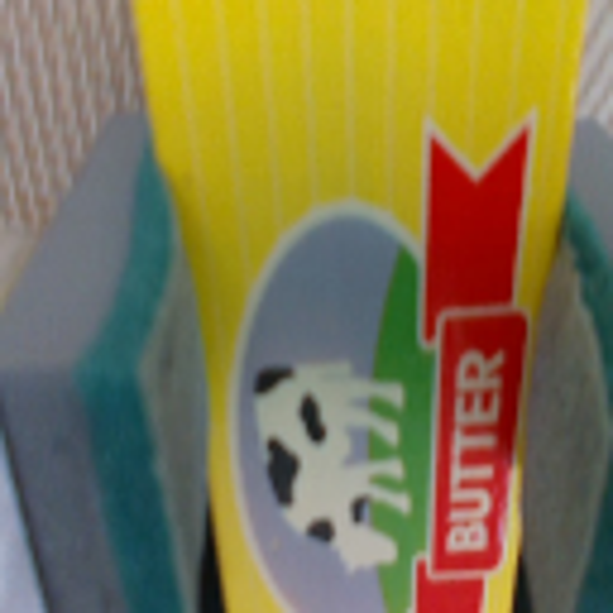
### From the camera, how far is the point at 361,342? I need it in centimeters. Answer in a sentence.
The z-distance from the camera to the point at 361,342 is 7.1 centimetres.

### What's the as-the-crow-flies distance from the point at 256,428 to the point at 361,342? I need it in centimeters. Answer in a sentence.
As the crow flies, the point at 256,428 to the point at 361,342 is 1.7 centimetres.

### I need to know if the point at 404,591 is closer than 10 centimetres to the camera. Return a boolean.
true

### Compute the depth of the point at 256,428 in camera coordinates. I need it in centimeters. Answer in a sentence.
Along the camera's viewing axis, the point at 256,428 is 7.6 centimetres out.

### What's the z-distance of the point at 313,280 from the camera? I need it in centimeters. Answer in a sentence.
The camera is separated from the point at 313,280 by 6.8 centimetres.

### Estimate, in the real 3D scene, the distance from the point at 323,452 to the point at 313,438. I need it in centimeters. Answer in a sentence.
The direct distance between the point at 323,452 and the point at 313,438 works out to 0.2 centimetres.

